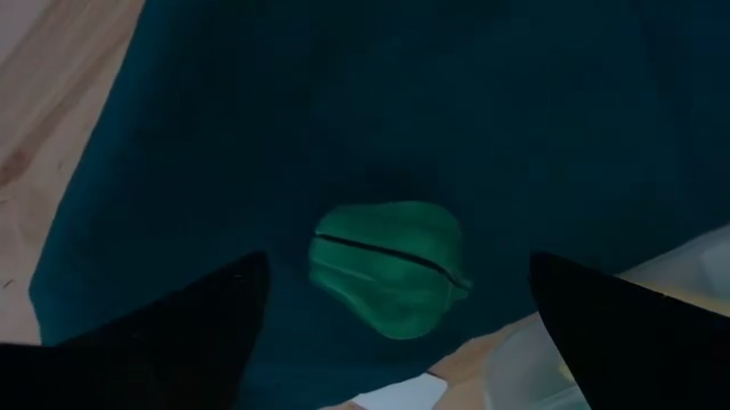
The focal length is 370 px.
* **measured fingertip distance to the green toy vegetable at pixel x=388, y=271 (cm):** 0.8
